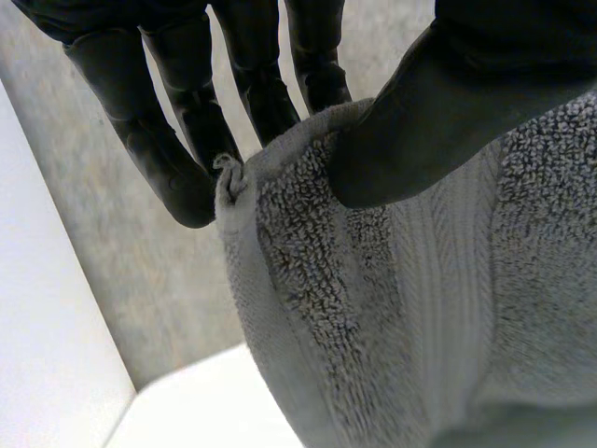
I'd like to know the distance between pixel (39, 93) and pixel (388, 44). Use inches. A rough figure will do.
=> 25 inches
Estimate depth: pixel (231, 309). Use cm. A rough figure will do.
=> 69 centimetres
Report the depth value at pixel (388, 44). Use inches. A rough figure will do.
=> 28 inches
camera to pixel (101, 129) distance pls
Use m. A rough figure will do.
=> 0.64 metres
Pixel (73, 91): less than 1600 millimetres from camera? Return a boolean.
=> true
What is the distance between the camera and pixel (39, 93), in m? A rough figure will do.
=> 0.63 metres
